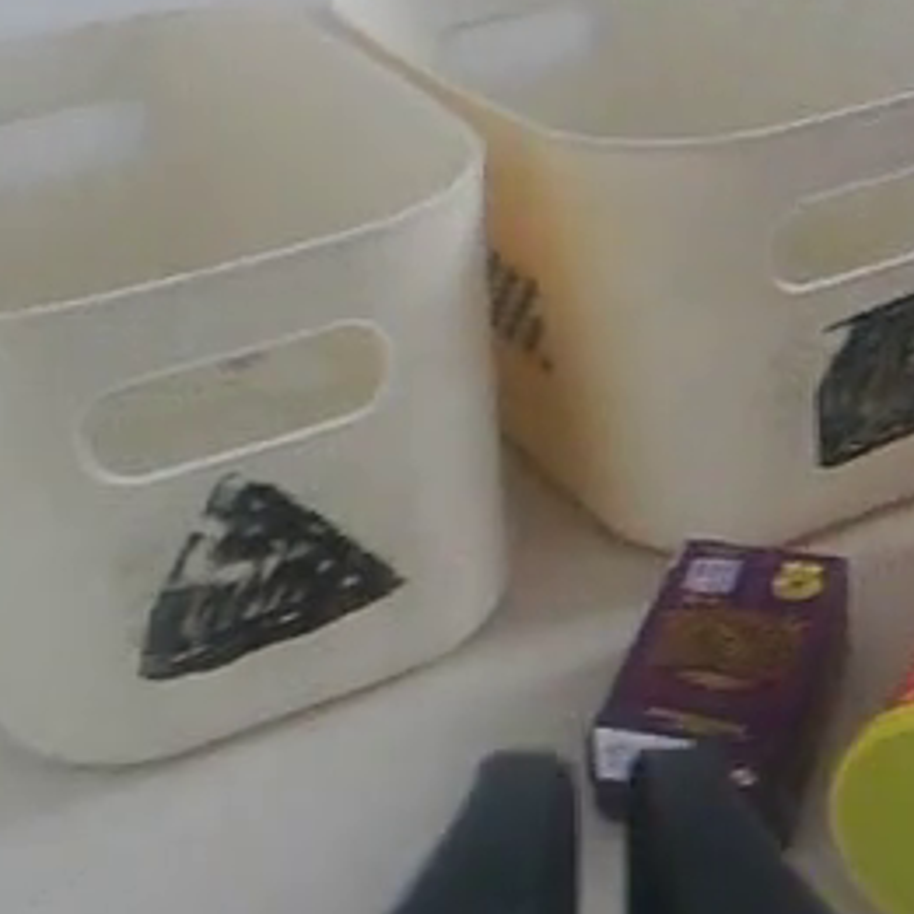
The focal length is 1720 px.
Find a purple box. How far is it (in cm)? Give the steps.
Position in the image: (723, 674)
Edges: (628, 655), (827, 722)
Apparent span = √((827 - 628)² + (722 - 655)²) = 210 px
Real span ≈ 5.3 cm
Depth = focal length × real span / apparent span = 1720 × 5.3 / 210 = 43.4 cm
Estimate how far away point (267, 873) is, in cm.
43.1
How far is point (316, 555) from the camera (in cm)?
45.6
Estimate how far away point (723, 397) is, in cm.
49.9
